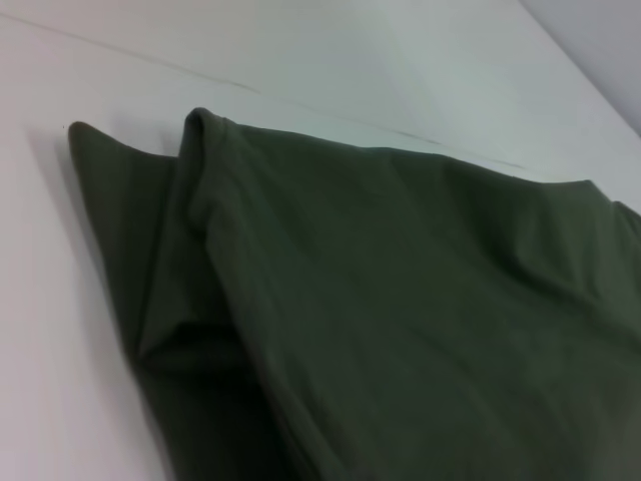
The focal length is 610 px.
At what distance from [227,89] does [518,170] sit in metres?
0.302

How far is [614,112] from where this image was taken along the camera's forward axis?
97.0cm

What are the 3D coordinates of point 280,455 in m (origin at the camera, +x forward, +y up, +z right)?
(0.223, -0.076, -0.012)

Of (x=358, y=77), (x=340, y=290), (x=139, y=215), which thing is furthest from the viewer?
(x=358, y=77)

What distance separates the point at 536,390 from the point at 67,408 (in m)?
0.241

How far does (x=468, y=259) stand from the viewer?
37.2 cm

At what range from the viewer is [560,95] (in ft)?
2.782

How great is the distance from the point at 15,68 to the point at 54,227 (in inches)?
3.84

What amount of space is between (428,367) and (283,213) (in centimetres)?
10.2

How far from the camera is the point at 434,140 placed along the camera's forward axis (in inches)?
19.78

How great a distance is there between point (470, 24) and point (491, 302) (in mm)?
589

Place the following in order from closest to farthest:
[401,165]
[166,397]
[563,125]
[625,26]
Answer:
1. [166,397]
2. [401,165]
3. [563,125]
4. [625,26]

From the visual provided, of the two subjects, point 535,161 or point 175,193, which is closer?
point 175,193

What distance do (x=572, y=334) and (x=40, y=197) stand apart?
1.044 feet

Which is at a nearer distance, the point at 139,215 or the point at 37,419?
the point at 37,419

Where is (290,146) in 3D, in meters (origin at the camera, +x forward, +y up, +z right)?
(0.307, 0.049, -0.012)

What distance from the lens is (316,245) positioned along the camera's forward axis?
30.3cm

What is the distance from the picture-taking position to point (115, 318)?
0.740 ft

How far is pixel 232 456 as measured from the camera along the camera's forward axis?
8.36 inches

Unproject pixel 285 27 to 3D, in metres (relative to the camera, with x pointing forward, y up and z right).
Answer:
(0.491, 0.174, -0.022)

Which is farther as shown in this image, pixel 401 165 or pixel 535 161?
pixel 535 161

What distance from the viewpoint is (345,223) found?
1.048ft

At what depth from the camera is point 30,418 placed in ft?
0.612
